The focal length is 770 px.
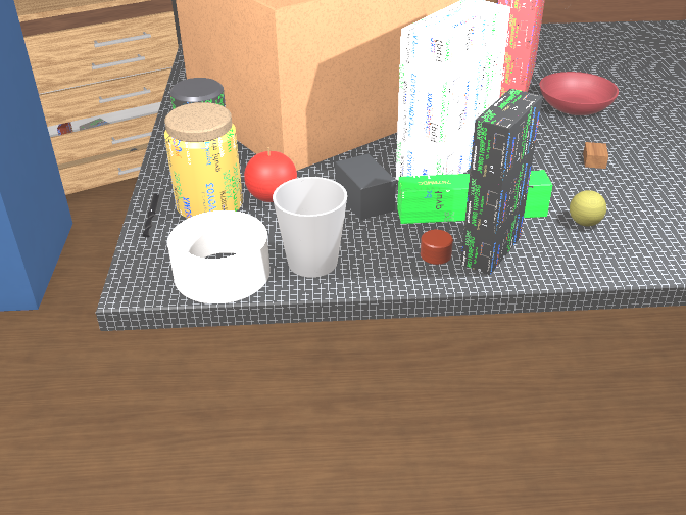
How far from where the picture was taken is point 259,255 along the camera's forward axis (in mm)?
813

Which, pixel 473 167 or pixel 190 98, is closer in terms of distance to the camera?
pixel 473 167

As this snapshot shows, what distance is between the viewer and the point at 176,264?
0.807 metres

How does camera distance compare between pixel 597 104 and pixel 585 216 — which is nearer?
pixel 585 216

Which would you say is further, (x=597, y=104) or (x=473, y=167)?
(x=597, y=104)

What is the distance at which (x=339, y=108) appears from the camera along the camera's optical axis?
1.030 metres

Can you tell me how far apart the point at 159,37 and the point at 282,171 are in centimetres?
162.6

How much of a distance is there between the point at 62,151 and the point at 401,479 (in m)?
1.540

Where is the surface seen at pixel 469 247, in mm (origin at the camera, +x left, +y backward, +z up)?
(-139, -845, 11)

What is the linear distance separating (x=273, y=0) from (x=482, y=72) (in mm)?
398

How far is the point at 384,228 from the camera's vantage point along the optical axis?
92.4cm

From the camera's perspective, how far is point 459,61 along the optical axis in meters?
0.904

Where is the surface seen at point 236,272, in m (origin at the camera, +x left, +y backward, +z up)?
(0.110, -0.798, -0.015)

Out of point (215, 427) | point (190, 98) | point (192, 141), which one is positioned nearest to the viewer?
point (192, 141)

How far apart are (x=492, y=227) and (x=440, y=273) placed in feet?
0.267

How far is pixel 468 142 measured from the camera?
1.001 metres

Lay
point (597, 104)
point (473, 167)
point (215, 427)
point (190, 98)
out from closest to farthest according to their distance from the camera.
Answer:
point (473, 167) < point (190, 98) < point (597, 104) < point (215, 427)

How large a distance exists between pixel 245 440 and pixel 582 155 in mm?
1040

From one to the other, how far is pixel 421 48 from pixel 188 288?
38.0cm

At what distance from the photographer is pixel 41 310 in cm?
211.9

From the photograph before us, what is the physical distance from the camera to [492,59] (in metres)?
0.968

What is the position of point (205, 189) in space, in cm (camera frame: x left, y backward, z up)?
(16.0, -90.4, 7.9)

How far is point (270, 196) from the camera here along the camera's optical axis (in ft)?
3.101
